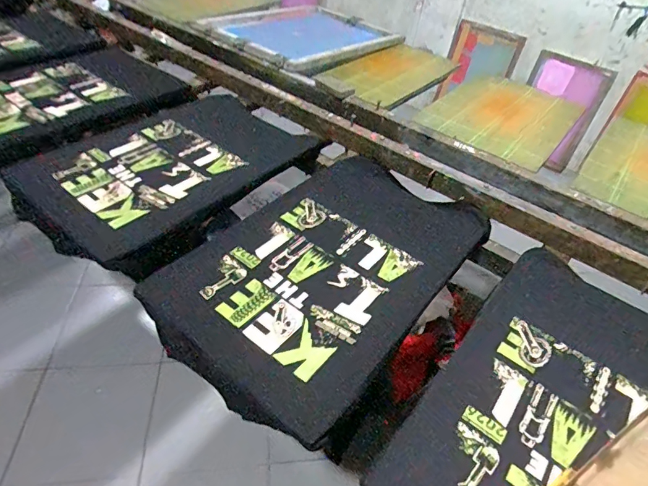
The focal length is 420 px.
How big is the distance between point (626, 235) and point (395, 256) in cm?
52.8

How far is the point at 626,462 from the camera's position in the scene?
52.2 centimetres

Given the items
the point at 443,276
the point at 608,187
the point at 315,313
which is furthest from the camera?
the point at 608,187

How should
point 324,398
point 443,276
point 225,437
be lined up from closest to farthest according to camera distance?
point 324,398 < point 443,276 < point 225,437

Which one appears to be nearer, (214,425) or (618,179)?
(618,179)

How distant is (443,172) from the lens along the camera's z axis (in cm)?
101.8

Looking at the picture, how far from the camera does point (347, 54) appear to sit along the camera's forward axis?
1.52 meters

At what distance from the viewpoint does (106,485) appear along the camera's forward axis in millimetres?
1404

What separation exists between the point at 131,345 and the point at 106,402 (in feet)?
0.74

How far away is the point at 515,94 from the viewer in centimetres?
147.9

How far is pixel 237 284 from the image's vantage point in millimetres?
750

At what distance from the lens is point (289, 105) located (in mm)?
1217

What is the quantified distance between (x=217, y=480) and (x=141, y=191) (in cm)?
102.0

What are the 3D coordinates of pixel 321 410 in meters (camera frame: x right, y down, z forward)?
(-0.004, 0.243, 0.614)

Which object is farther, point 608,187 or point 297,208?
point 608,187

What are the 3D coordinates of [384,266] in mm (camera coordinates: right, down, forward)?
(117, 46, 824)

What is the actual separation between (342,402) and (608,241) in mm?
667

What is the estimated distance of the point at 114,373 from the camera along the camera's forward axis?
64.61 inches

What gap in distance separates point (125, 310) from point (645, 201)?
184.7 cm

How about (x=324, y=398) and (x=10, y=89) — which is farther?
(x=10, y=89)

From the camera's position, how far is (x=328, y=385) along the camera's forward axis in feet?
2.09

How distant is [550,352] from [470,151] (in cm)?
58.2

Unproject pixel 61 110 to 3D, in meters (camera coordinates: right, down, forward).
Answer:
(-0.690, -0.347, 1.116)
